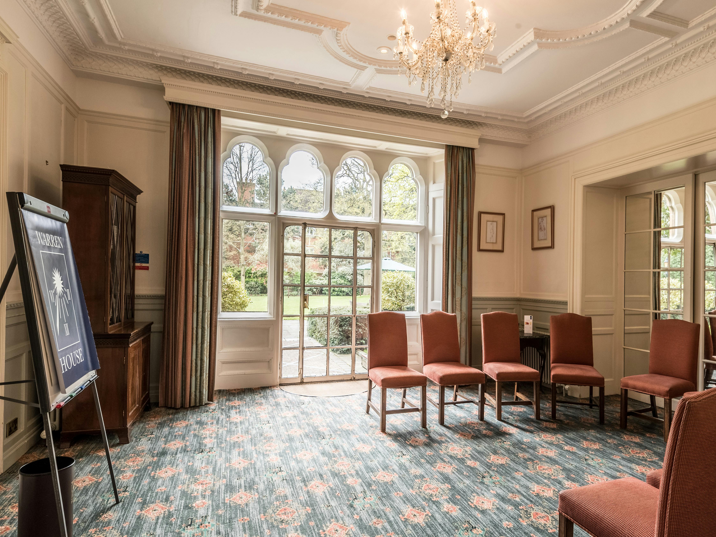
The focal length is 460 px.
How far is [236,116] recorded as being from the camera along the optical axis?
16.4 feet

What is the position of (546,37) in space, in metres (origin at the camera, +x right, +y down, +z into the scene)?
(1.56, -1.90, 3.67)

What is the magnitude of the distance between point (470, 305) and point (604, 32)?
126 inches

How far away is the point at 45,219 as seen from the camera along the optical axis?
254 centimetres

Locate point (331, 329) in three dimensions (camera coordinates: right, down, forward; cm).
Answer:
(-31, 75, 567)

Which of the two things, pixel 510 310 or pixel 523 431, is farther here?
pixel 510 310

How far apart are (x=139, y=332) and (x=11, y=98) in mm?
1882

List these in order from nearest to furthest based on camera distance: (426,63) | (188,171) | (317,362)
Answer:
1. (426,63)
2. (188,171)
3. (317,362)

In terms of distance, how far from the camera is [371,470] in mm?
3178

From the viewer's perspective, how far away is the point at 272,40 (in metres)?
4.01

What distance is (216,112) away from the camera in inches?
191

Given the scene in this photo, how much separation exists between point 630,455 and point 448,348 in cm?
180

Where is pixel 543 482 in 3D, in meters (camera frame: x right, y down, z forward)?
(1.22, 1.40, 2.91)

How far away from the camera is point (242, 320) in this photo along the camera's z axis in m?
5.31

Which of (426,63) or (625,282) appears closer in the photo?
(426,63)

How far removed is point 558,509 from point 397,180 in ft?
15.3

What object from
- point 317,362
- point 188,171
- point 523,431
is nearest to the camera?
point 523,431

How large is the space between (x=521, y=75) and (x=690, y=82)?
144 cm

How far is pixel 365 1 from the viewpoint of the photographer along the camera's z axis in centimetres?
337

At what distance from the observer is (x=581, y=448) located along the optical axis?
3.47m

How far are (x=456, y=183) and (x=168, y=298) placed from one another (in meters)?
3.46

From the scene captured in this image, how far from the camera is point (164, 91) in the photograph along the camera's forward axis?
4.73m
